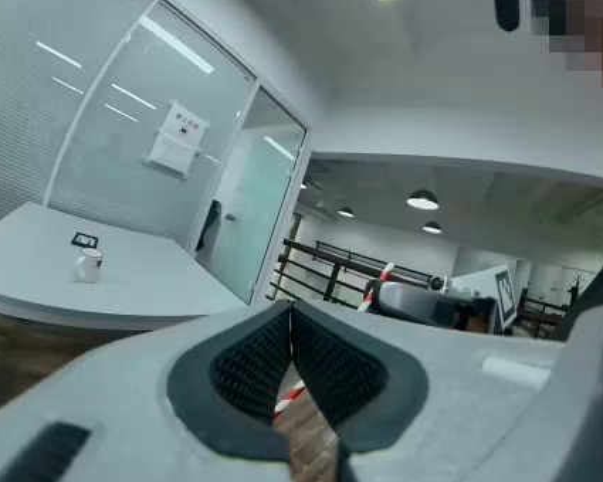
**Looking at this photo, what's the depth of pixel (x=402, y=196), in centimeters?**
567 centimeters

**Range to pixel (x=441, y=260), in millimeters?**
5673 millimeters

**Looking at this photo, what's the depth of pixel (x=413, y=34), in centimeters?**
156 centimeters

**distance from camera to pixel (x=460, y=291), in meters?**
0.21 meters

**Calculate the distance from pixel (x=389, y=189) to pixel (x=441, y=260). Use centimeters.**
259 centimeters

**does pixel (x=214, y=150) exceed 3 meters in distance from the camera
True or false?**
false

